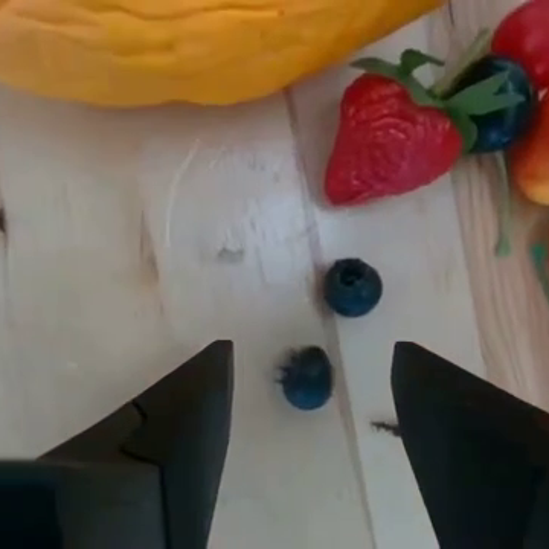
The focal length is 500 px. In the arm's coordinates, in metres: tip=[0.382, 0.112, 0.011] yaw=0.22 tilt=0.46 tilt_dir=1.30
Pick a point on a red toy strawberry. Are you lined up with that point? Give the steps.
Red toy strawberry: pixel (407, 130)
Going straight down, the gripper lands at: (286, 350)
Offset right in the image: about 0.022 m
Offset up in the image: about 0.052 m
Image right, in the arm's axes = (cos(yaw), sin(yaw)) = (cos(0.22), sin(0.22)) = (0.976, 0.218)
Image up, in the arm's axes = (-sin(yaw), cos(yaw)) = (-0.218, 0.976)
Move = offset right * image right + offset up * image up = 0.022 * (0.976, 0.218) + 0.052 * (-0.218, 0.976) = (0.010, 0.056) m
New position = tip + move = (0.382, 0.112) + (0.010, 0.056) = (0.392, 0.168) m
Length of the move = sqrt(0.010^2 + 0.056^2) = 0.057 m
Lined up (within 0.02 m)? 0.057 >= 0.02, so no
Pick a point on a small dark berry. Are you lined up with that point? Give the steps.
Small dark berry: pixel (353, 281)
Going straight down, the gripper lands at: (286, 350)
Offset right in the image: about 0.015 m
Offset up in the image: about 0.018 m
Image right, in the arm's axes = (cos(yaw), sin(yaw)) = (cos(0.22), sin(0.22)) = (0.976, 0.218)
Image up, in the arm's axes = (-sin(yaw), cos(yaw)) = (-0.218, 0.976)
Move = offset right * image right + offset up * image up = 0.015 * (0.976, 0.218) + 0.018 * (-0.218, 0.976) = (0.011, 0.021) m
New position = tip + move = (0.382, 0.112) + (0.011, 0.021) = (0.393, 0.133) m
Length of the move = sqrt(0.011^2 + 0.021^2) = 0.024 m
Lined up (within 0.02 m)? 0.024 >= 0.02, so no
